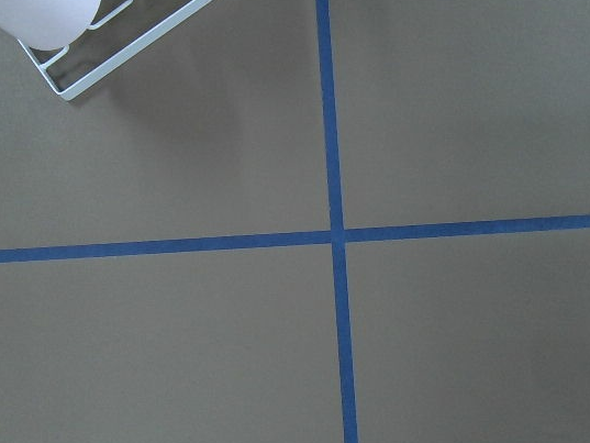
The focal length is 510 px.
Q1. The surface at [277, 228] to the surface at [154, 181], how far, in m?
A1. 0.101m

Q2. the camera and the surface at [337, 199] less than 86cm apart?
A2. yes

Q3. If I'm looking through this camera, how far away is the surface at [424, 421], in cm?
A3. Roughly 36.9cm from the viewpoint.

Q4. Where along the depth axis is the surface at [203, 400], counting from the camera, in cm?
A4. Estimated at 37.3cm.

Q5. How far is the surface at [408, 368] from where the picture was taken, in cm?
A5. Maybe 37.3cm.

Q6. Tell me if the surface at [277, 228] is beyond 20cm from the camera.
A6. yes

